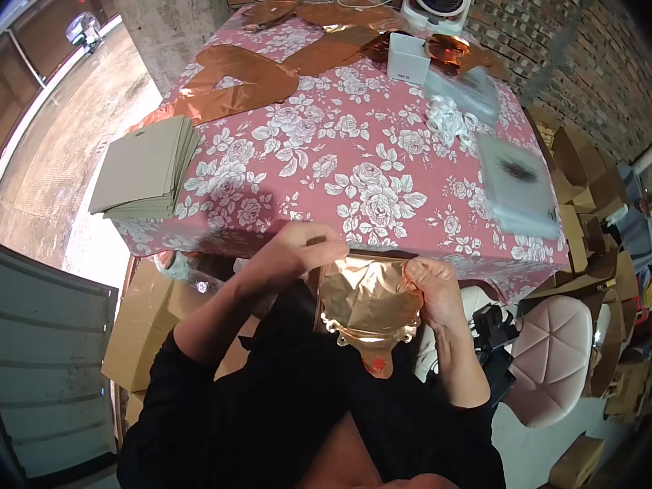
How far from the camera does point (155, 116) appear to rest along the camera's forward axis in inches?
16.66

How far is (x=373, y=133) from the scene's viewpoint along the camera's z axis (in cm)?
41.9

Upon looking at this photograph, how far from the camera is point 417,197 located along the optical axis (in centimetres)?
38.4

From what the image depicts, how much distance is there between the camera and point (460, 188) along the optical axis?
393 mm

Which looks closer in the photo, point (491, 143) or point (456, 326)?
point (456, 326)

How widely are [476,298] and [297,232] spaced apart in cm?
65.1

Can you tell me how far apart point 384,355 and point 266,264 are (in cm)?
17.9

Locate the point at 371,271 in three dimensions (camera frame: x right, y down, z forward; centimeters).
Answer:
(5.7, 3.4, 30.7)

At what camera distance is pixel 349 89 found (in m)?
0.454

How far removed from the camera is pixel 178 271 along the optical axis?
2.191 feet

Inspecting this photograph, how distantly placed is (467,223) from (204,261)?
2.098 feet

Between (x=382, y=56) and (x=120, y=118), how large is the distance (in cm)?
293.3

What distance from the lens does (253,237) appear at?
37.5 cm

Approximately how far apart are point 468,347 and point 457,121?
0.421 m

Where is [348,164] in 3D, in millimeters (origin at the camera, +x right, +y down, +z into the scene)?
(38, -131, 395)

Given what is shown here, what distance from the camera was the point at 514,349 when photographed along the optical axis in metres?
0.613

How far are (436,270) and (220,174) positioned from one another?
1.187ft

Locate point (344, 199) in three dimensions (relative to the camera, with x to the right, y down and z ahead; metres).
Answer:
(0.028, -0.068, 0.378)

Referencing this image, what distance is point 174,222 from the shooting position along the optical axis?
0.360m

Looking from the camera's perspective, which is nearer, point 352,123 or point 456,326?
point 456,326
